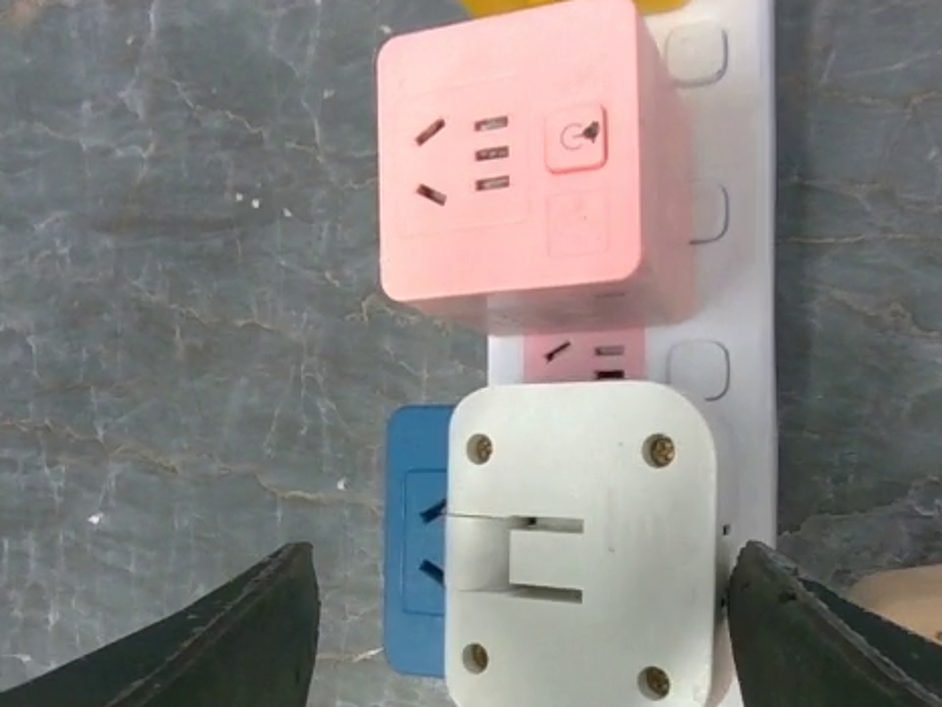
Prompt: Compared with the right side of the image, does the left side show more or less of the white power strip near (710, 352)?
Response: less

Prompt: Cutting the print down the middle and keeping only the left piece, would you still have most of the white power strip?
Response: no

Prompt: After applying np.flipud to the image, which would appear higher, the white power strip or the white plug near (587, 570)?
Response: the white plug

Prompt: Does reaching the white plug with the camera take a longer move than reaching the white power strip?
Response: no

